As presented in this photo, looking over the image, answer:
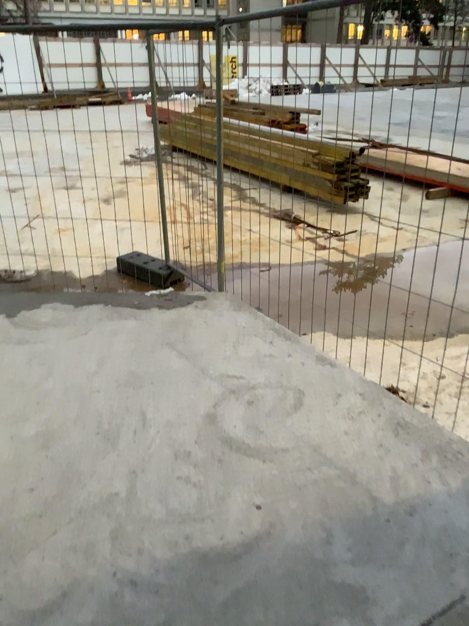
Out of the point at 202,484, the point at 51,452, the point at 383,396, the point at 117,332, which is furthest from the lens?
the point at 117,332

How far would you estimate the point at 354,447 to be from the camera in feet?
6.89

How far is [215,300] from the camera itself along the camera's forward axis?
3.64m

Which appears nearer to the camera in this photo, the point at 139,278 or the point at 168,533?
the point at 168,533

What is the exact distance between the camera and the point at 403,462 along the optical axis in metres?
2.01

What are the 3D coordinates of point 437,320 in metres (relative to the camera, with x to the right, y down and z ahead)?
(1.40, 0.10, 3.56)

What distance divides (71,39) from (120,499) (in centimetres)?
269

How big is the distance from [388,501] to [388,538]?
0.16m

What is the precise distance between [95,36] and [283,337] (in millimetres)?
2148

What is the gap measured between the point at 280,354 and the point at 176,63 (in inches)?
80.3

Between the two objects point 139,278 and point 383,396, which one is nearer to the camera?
point 383,396

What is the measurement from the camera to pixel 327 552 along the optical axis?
1.63 metres

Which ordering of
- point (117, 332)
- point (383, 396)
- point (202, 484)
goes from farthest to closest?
point (117, 332) → point (383, 396) → point (202, 484)

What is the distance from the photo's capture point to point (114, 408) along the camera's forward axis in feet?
8.04

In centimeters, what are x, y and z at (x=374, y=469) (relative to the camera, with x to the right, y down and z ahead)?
(53, 62, 198)

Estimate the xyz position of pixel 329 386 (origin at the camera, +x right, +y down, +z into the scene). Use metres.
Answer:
(0.47, 0.39, 2.55)

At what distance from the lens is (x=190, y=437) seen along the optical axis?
2219mm

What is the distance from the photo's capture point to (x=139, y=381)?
2.67 m

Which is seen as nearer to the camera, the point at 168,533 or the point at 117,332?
the point at 168,533

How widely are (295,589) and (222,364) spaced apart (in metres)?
1.41

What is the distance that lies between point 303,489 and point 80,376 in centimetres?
139

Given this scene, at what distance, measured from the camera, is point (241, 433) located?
7.32 ft

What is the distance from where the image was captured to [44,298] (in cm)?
384
